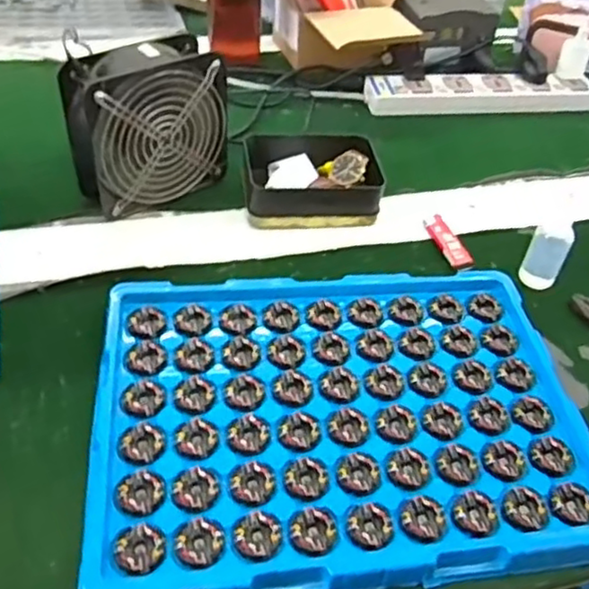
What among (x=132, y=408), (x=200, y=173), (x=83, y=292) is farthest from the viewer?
(x=200, y=173)

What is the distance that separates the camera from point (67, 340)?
1.843ft

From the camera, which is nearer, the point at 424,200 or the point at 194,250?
the point at 194,250

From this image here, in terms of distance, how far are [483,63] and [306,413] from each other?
64.5 cm

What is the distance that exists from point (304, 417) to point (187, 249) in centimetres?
24.3

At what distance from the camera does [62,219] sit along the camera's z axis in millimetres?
674

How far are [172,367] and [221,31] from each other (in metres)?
0.57

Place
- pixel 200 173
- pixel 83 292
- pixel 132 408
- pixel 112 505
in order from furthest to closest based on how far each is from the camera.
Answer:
1. pixel 200 173
2. pixel 83 292
3. pixel 132 408
4. pixel 112 505

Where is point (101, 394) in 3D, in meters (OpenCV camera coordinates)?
(-0.148, 0.077, 0.505)

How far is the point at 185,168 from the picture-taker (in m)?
0.69

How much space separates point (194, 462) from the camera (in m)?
0.47

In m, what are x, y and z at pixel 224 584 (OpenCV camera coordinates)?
(-0.043, 0.179, 0.401)

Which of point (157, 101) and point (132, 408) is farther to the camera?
point (157, 101)

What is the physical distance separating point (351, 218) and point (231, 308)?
184 millimetres

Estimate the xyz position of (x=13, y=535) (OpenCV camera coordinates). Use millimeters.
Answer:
(-187, 161, 440)

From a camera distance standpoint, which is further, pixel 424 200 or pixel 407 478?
pixel 424 200

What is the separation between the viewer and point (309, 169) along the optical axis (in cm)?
72.4

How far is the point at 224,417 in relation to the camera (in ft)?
1.63

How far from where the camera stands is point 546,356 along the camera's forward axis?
550mm

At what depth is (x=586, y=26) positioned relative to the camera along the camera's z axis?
90.7cm

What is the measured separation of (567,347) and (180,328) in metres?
0.35

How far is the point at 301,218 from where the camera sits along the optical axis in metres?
0.68

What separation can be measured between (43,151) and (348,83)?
416 mm
